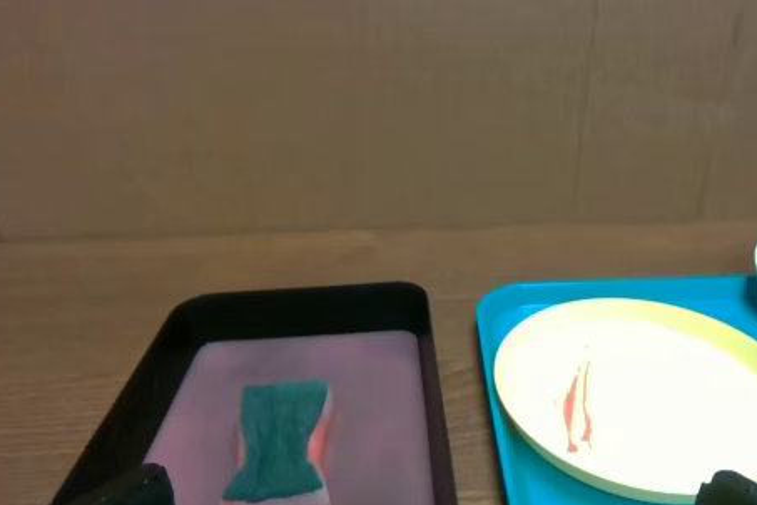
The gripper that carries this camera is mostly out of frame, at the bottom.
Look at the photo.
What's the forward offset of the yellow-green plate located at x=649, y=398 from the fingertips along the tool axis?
approximately 21.9 cm

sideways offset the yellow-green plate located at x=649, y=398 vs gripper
right by 13.6 cm

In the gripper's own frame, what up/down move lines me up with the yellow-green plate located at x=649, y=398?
down by 14.0 cm

